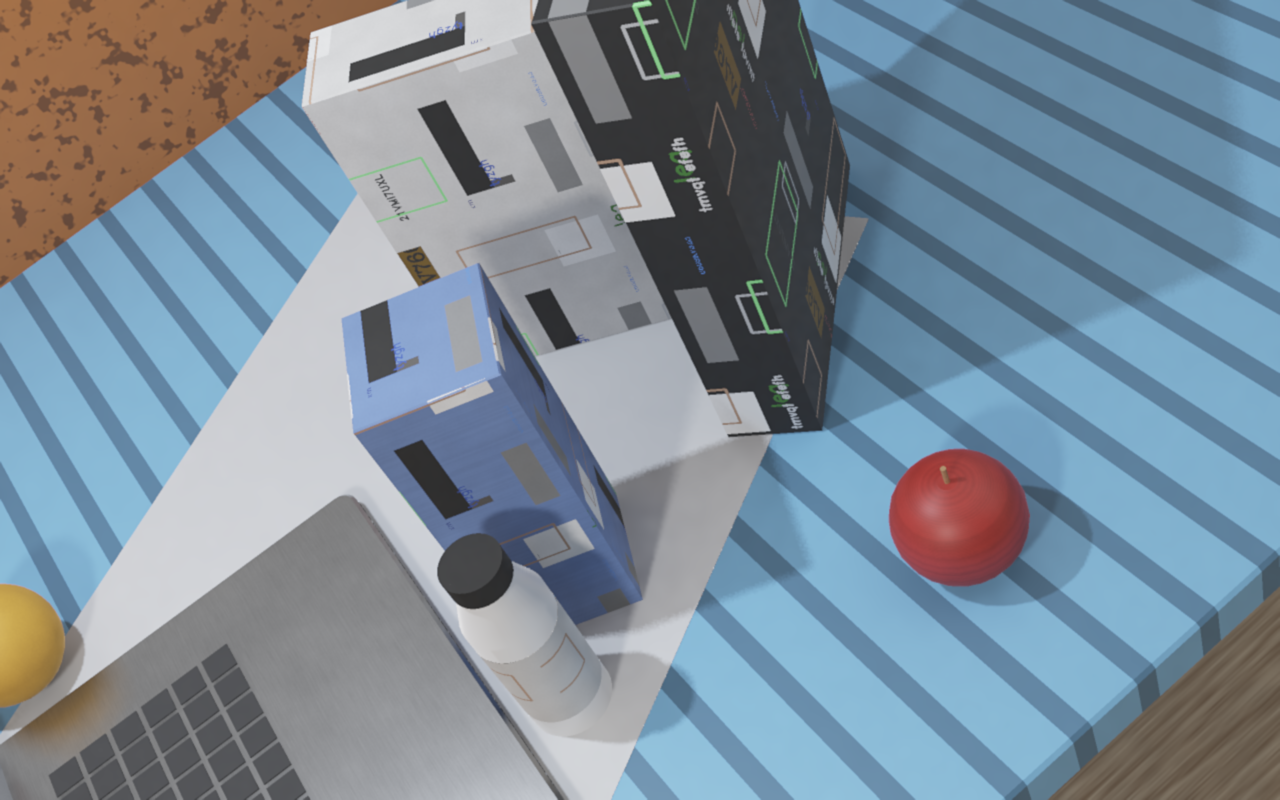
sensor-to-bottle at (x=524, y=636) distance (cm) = 67.7
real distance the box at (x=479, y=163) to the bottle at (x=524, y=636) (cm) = 25.0
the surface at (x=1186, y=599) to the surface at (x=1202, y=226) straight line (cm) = 21.9
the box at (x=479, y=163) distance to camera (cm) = 79.0
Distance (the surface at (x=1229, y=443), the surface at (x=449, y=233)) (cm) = 40.0
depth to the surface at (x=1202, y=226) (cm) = 80.3
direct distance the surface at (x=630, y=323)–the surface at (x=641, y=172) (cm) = 22.1
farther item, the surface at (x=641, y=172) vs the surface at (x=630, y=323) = surface at (x=630, y=323)
